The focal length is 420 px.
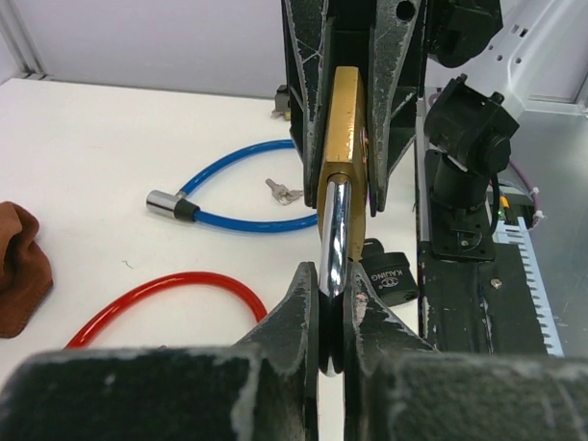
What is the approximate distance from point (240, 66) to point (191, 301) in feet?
1.638

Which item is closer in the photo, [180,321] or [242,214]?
[180,321]

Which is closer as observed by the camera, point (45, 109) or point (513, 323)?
point (513, 323)

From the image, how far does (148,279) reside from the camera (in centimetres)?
44.6

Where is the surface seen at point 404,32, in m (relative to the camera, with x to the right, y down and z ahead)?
(0.045, -0.076, 0.163)

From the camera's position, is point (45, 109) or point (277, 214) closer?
point (277, 214)

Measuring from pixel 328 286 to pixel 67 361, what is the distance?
82mm

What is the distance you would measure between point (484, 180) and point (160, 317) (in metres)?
0.370

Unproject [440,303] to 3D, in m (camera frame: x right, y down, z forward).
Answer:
(0.147, 0.084, 0.405)

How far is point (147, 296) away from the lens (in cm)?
43.0

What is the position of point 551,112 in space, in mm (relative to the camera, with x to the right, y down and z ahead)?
(435, -183, 655)

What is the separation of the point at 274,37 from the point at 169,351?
75.6cm

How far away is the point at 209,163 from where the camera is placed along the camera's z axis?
0.583 metres

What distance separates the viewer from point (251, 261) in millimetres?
457

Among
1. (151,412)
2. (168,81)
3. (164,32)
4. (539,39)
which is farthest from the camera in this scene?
(168,81)

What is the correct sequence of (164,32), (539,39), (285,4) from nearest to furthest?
(285,4) < (539,39) < (164,32)

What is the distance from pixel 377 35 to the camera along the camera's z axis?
163mm

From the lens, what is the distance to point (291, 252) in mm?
462

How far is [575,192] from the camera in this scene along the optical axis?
511 millimetres

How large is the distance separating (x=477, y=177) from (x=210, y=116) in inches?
16.63

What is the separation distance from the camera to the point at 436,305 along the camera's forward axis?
0.404 m

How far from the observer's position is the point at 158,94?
72.6 cm

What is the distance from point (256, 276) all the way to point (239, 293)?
2.9cm
